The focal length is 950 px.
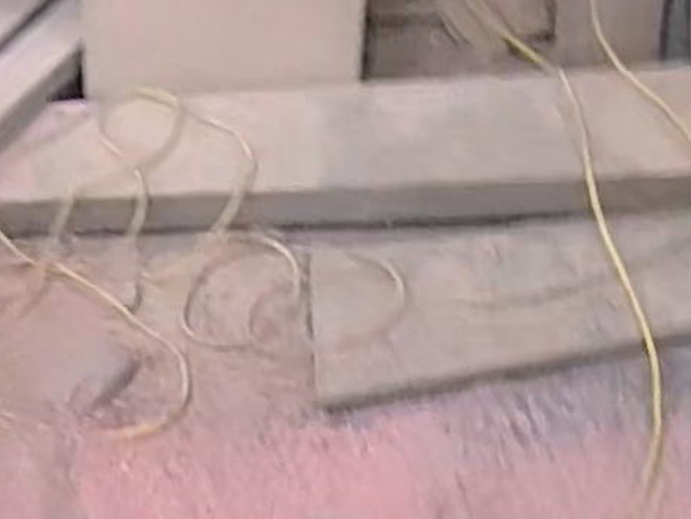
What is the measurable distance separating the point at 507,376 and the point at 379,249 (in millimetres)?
260

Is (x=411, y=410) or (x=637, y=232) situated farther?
(x=637, y=232)

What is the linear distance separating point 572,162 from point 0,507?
0.767 meters

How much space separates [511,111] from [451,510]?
1.876 feet

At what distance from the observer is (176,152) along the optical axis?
4.249ft

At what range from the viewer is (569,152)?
47.12 inches

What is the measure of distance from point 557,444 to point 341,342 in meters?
0.252

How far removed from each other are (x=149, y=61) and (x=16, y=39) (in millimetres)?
226

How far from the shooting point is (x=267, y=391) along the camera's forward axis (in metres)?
1.047

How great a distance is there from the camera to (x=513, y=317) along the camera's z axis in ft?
3.513

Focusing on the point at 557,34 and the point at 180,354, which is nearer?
the point at 180,354

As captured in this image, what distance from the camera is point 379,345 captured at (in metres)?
1.042

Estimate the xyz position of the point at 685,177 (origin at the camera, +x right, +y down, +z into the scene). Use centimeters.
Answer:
(39.9, -9.6, 112.6)

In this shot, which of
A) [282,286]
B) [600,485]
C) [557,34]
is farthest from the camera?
[557,34]

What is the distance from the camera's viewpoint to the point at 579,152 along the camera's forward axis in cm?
119.2

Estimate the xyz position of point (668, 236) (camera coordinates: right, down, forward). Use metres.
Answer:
(0.377, -0.027, 1.123)

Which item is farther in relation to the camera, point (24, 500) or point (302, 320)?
point (302, 320)

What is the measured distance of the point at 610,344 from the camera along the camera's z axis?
1020mm

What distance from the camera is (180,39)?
4.885ft

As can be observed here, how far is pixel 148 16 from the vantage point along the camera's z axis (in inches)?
58.88

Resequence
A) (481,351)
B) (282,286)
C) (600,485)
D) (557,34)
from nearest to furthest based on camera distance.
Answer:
1. (600,485)
2. (481,351)
3. (282,286)
4. (557,34)

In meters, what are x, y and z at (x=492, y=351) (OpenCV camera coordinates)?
(0.161, 0.101, 1.045)

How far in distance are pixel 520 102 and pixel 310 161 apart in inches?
11.44
